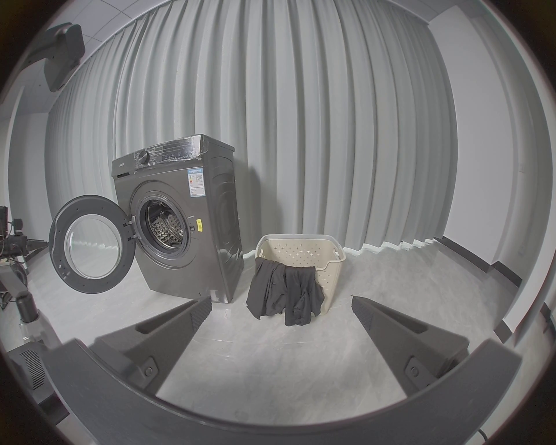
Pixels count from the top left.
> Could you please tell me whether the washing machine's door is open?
Yes, the washing machine's door is open.
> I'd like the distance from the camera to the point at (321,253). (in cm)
82cm
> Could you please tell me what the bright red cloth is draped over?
The cloth is black, draped over a basket.
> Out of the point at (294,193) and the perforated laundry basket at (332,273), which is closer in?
the perforated laundry basket at (332,273)
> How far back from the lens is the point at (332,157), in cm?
104cm
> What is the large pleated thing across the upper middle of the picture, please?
It is a long, pale grey curtain.
